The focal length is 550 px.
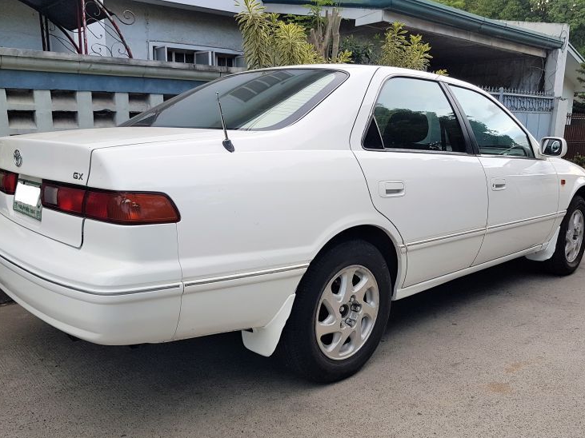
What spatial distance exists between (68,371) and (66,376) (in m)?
0.06

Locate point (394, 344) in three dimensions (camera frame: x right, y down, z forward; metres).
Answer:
(0.63, 0.77, 3.37)

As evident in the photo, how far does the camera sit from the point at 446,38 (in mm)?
10762

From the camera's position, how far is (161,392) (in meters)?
2.76

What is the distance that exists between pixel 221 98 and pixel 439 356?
76.9 inches

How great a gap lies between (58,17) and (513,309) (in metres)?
6.34

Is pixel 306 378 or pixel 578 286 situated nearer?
pixel 306 378

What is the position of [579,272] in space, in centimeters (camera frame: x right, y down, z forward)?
(263, 49, 508)

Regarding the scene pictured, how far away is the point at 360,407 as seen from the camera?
8.65 ft

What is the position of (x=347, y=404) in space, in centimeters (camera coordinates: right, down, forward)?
(27, 90, 265)

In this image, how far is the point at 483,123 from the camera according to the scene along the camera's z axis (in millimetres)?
3888

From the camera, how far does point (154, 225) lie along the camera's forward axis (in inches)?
80.7

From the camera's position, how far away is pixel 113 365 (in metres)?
3.03

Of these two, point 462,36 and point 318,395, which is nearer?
point 318,395

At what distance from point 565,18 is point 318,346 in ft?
114

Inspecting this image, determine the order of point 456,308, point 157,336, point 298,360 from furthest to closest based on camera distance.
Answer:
point 456,308, point 298,360, point 157,336

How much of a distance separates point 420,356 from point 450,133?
1421 millimetres

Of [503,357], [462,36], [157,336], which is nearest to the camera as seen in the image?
[157,336]

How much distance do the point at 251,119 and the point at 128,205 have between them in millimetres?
878

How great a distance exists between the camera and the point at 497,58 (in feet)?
44.1

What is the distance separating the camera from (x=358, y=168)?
2745 millimetres

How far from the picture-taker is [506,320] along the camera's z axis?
3.81 metres

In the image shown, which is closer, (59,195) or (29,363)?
(59,195)
